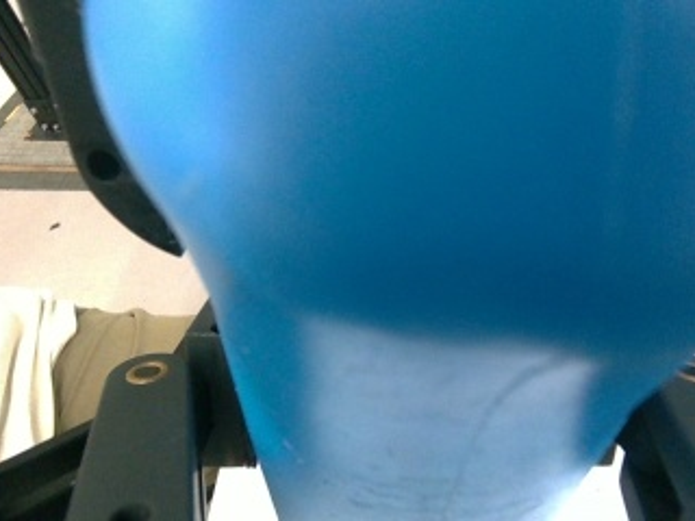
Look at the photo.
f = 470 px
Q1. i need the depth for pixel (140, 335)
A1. 41.6 cm.

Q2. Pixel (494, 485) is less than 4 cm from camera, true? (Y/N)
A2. N.

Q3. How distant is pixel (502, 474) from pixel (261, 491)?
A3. 19.9 cm.

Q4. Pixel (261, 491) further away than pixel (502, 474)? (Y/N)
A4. Y.

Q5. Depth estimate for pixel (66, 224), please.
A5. 129.0 cm.

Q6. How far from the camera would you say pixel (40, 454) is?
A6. 6.7 cm.

